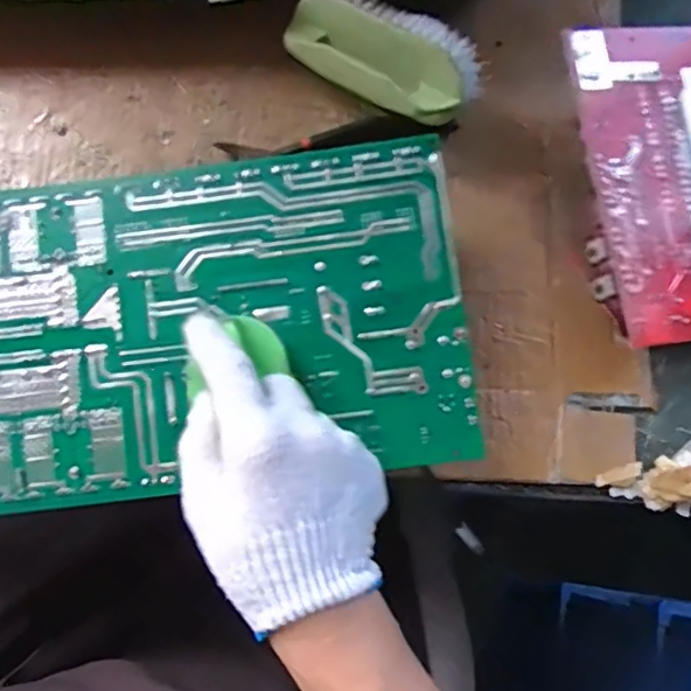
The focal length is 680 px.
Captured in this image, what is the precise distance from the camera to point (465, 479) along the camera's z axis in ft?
1.382

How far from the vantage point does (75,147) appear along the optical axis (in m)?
0.460

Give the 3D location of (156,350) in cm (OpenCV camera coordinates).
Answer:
(-10.7, 0.3, 37.9)

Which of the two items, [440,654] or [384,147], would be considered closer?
[384,147]

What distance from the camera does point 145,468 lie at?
36.9 cm

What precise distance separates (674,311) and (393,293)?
16.4cm

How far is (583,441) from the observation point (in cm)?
43.0

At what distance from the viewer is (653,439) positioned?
43.8cm

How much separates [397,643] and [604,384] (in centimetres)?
22.5

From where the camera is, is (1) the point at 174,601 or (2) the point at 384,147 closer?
(2) the point at 384,147

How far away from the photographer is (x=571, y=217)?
46.8 cm

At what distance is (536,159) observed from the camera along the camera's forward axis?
481mm

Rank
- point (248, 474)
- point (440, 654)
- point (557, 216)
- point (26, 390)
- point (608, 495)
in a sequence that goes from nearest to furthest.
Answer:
point (248, 474), point (26, 390), point (608, 495), point (557, 216), point (440, 654)

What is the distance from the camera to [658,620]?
648 mm

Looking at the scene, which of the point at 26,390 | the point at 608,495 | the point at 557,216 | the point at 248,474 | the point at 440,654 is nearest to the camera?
the point at 248,474

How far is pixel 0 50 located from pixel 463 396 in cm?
38.7

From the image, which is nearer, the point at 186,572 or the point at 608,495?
the point at 608,495

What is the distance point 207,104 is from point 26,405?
241 millimetres

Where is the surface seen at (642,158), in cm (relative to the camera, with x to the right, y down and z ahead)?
(17.8, -11.2, 43.1)

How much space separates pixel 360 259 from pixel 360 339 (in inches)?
1.80

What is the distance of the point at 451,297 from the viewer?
1.272 ft

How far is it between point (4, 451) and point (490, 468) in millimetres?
285

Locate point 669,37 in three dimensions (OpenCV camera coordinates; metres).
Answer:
(0.202, -0.192, 0.452)
